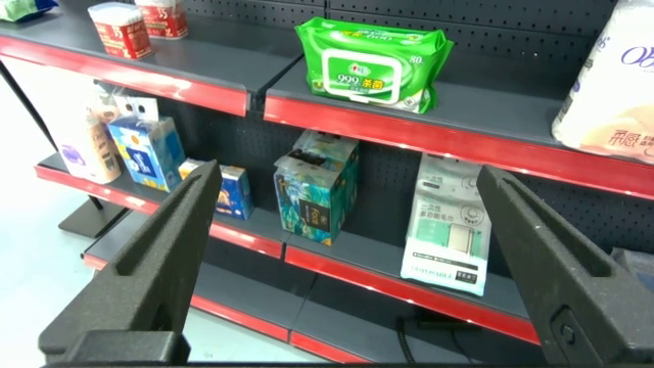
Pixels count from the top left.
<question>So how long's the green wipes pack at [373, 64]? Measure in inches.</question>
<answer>7.3 in</answer>
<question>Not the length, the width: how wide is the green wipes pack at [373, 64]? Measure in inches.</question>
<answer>4.1 in</answer>
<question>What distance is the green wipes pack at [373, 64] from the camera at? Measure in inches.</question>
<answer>17.8 in</answer>
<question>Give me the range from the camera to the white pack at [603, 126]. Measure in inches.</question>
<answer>15.7 in</answer>
